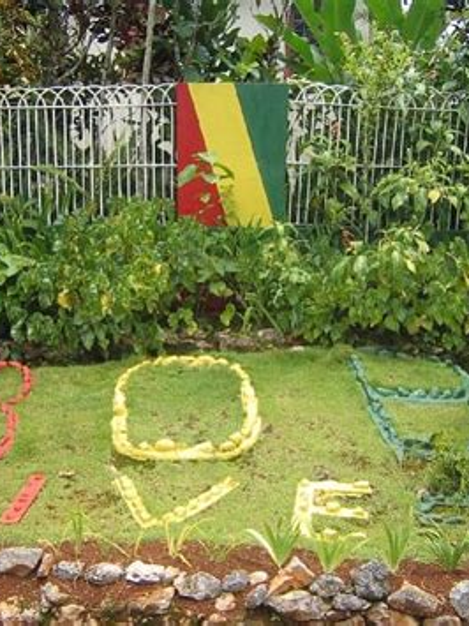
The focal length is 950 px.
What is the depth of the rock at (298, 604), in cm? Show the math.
Edges: (268, 605), (329, 606)
True span ≈ 23.4 cm
Span in pixels = √((329 - 268)² + (606 - 605)²) = 61 px
Depth = focal length × true span / span in pixels = 950 × 23.4 / 61 = 364.4 cm
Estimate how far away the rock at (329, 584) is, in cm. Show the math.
Edges: (309, 586), (345, 586)
True span ≈ 14.0 cm
Span in pixels = 345 - 309 = 36 px
Depth = focal length × true span / span in pixels = 950 × 14.0 / 36 = 369.4 cm
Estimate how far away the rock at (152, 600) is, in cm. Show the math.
Edges: (129, 602), (172, 602)
True span ≈ 16.6 cm
Span in pixels = 172 - 129 = 43 px
Depth = focal length × true span / span in pixels = 950 × 16.6 / 43 = 366.7 cm
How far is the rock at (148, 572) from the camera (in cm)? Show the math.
Edges: (125, 568), (165, 576)
True span ≈ 16.2 cm
Span in pixels = √((165 - 125)² + (576 - 568)²) = 41 px
Depth = focal length × true span / span in pixels = 950 × 16.2 / 41 = 375.4 cm
